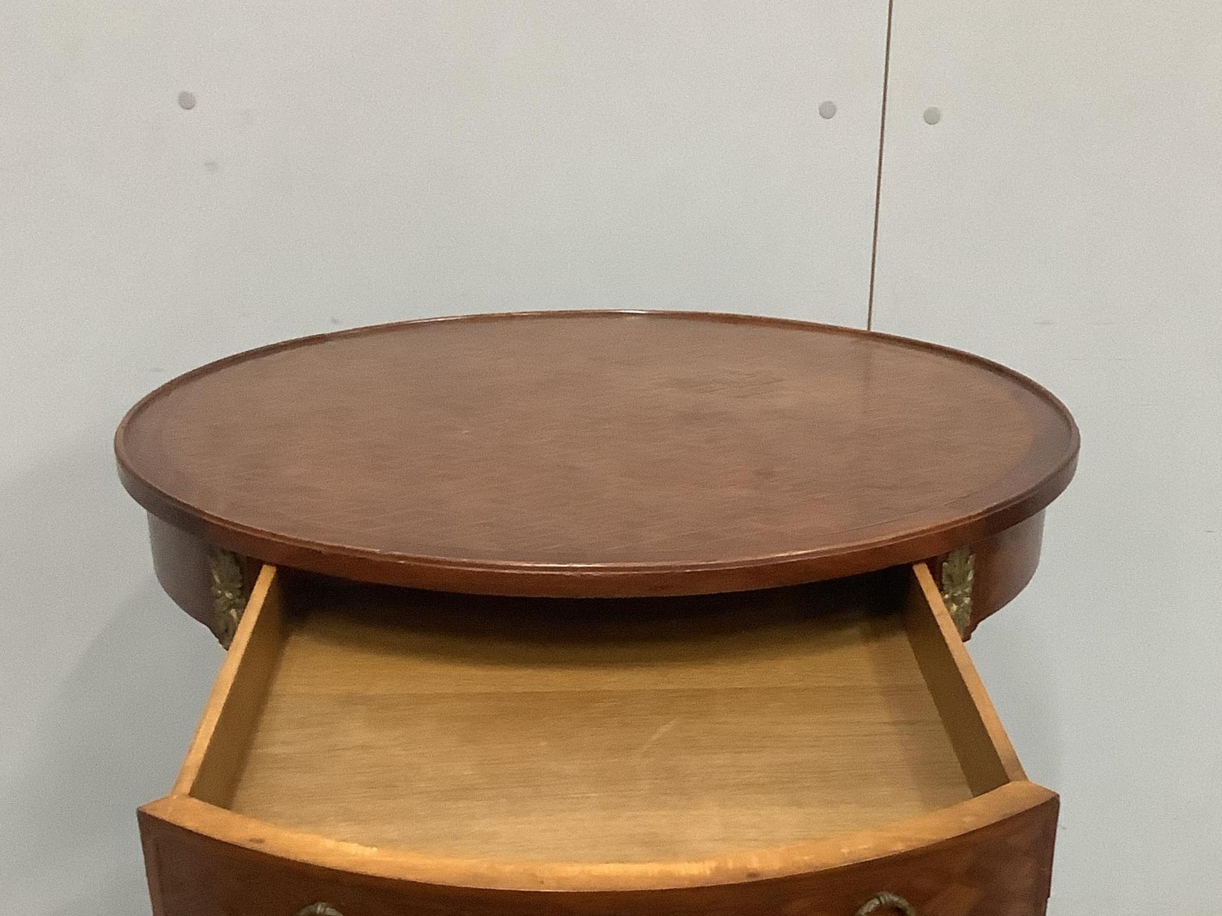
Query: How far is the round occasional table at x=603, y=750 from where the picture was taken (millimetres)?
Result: 1394
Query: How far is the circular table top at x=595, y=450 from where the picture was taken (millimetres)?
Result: 1567
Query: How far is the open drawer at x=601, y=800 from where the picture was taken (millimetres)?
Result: 1350
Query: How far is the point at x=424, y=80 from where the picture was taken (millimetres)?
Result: 1923
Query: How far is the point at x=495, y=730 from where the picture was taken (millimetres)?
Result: 1413
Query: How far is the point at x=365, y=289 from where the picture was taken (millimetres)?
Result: 2002
